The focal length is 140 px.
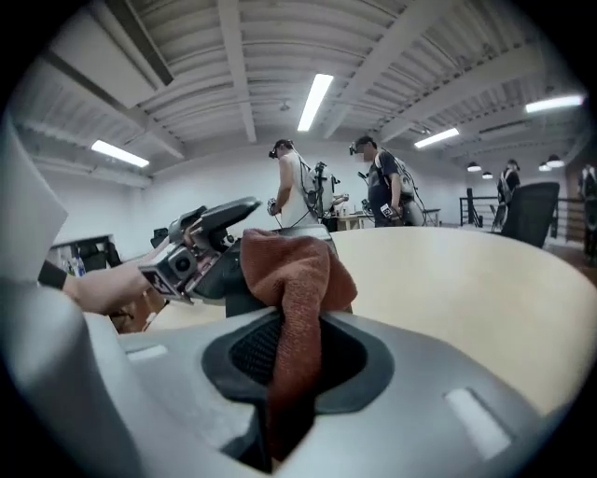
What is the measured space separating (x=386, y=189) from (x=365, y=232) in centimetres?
75.6

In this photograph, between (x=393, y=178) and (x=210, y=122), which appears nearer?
(x=393, y=178)

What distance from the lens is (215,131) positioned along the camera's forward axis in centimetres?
243.4

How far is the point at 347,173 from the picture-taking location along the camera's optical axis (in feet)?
11.06

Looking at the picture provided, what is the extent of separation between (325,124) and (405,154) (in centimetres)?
289.1

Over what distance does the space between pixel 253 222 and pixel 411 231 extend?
3.13 meters

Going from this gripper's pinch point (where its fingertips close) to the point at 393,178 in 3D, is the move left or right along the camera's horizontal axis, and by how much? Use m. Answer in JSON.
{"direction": "right", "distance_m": 0.812}

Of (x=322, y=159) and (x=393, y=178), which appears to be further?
(x=322, y=159)

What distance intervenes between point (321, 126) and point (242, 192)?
8.356ft

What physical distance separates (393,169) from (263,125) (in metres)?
3.10

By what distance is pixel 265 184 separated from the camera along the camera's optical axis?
3116mm

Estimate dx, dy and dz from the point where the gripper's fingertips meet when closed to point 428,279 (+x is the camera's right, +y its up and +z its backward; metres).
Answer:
(0.283, -0.032, -0.127)

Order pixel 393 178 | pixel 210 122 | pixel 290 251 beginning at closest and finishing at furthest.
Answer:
pixel 290 251 < pixel 393 178 < pixel 210 122

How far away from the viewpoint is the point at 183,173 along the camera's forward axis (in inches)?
107.04

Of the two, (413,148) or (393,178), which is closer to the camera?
(393,178)

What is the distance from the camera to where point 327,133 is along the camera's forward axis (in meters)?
2.88

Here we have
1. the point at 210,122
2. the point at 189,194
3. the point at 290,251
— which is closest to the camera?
the point at 290,251

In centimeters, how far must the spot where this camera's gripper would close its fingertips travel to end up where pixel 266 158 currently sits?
359.7

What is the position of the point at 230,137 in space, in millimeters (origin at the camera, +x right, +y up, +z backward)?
(-1661, 2457, -2750)

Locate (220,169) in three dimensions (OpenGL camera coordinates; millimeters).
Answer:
(-1885, 1673, -2886)

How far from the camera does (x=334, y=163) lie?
3.28 meters

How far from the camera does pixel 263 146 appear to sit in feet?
9.62

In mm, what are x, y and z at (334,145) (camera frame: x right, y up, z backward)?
(889, 2444, -3184)

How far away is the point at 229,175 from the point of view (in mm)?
2954

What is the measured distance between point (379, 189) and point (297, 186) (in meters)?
0.77

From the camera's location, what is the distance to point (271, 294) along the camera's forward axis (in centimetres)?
9.6
